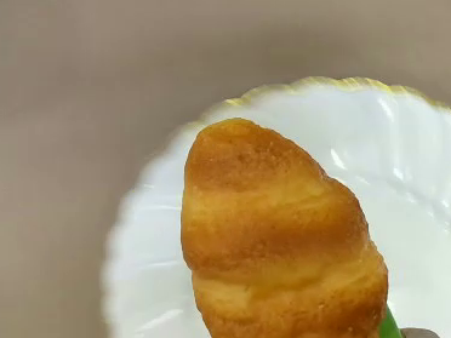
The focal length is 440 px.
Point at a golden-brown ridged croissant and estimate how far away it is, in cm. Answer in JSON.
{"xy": [285, 262], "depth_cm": 10.1}
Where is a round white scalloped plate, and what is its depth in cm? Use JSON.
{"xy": [449, 210], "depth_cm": 17.9}
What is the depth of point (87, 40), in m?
0.166
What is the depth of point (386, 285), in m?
0.110
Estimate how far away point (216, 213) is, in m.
0.103
